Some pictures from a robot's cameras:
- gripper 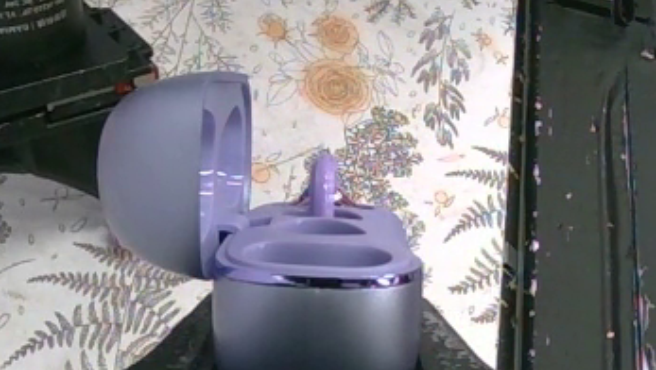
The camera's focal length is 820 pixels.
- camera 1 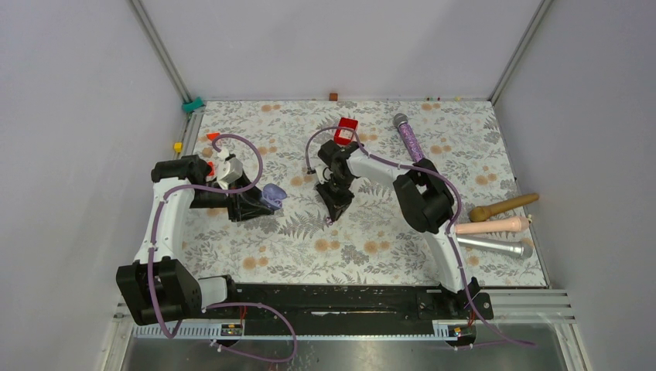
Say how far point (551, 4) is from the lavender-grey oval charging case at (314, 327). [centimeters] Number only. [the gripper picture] 50.1
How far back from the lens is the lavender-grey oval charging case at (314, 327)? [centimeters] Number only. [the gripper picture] 9.5
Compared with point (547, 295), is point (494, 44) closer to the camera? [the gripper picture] no
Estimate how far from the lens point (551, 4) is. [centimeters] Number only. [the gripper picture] 55.2
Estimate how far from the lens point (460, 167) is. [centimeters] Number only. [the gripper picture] 46.9
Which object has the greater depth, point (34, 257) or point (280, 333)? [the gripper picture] point (34, 257)
